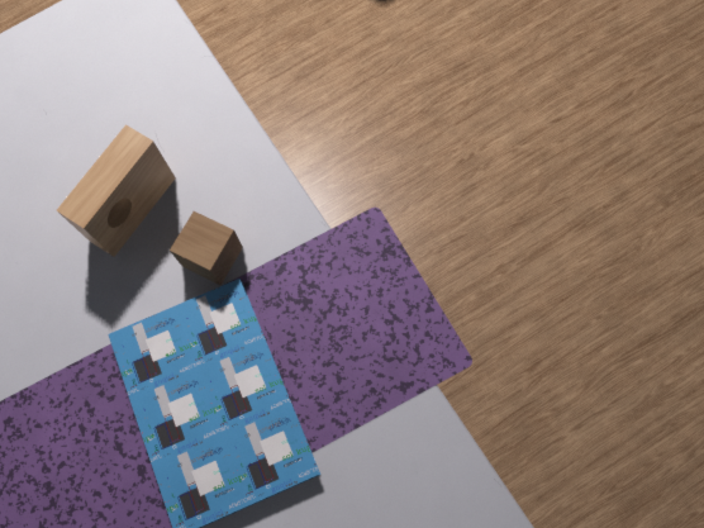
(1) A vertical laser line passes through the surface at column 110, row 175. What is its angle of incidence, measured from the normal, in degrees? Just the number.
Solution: 0
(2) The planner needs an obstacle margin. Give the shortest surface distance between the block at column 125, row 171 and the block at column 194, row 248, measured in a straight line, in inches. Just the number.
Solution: 3
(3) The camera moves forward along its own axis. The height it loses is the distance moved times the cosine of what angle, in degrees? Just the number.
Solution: 20
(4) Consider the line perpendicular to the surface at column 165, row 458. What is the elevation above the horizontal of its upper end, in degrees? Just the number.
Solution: 90
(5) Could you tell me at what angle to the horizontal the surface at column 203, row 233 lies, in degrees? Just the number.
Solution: 0
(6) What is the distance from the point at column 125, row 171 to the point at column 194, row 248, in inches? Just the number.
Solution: 4
